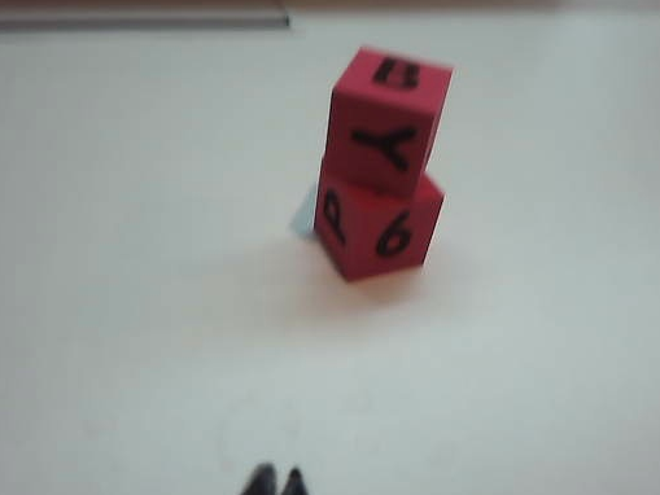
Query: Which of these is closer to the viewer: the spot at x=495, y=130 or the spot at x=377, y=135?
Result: spot at x=377, y=135
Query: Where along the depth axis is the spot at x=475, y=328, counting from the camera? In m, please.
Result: 0.309
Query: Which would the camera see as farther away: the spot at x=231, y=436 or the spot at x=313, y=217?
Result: spot at x=313, y=217
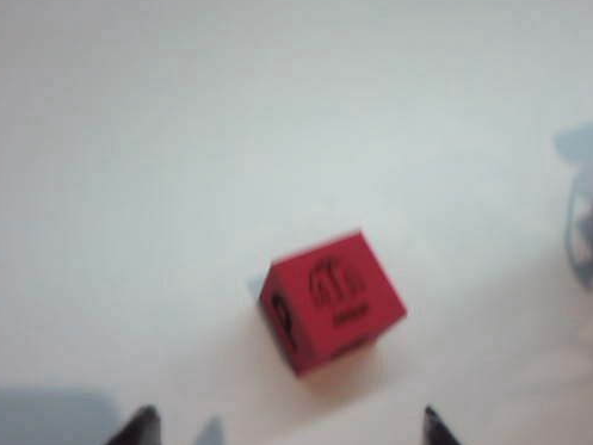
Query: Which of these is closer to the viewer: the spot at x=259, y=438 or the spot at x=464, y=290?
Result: spot at x=259, y=438
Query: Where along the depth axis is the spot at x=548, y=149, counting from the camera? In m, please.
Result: 0.398
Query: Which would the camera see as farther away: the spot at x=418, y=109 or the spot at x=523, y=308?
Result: spot at x=418, y=109
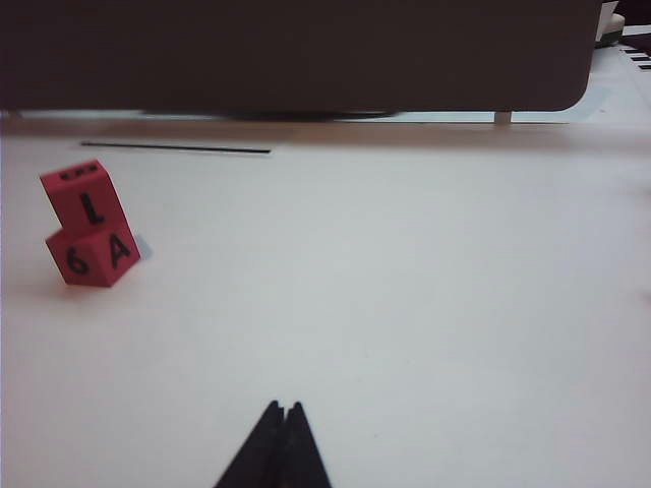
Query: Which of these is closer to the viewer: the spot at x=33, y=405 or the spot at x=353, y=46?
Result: spot at x=33, y=405
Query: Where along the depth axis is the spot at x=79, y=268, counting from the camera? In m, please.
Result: 0.423
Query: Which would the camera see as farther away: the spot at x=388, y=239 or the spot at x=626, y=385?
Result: spot at x=388, y=239
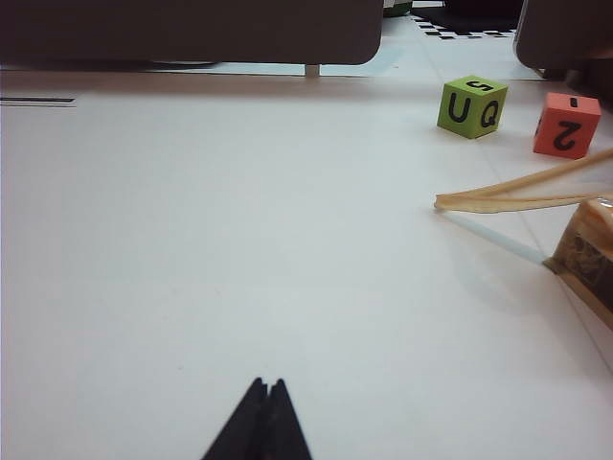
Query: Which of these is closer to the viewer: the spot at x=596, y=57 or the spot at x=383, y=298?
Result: spot at x=383, y=298
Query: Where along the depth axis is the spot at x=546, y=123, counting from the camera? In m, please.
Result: 0.460
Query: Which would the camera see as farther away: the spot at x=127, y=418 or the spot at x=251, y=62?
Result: spot at x=251, y=62
